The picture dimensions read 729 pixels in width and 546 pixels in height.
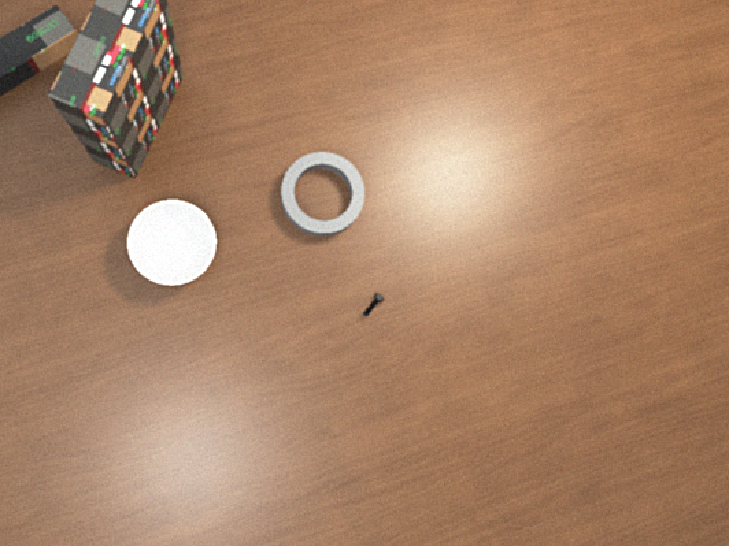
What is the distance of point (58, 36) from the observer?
2.790ft

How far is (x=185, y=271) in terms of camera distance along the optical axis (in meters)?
0.861

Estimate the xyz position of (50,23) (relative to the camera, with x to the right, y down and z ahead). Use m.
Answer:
(-0.393, -0.311, 0.851)

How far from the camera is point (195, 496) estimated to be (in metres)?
0.832

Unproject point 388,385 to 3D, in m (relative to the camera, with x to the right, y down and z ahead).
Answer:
(0.030, 0.144, 0.891)

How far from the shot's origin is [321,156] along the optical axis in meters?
0.899

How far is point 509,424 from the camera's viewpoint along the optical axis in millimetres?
909

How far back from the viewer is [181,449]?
83.8 cm

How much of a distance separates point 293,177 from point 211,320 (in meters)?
0.211

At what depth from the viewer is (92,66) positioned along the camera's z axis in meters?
0.681

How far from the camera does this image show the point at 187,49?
3.007ft

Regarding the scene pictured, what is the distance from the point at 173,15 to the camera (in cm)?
92.1

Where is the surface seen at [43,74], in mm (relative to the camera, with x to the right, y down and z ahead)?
(-415, -257, 880)
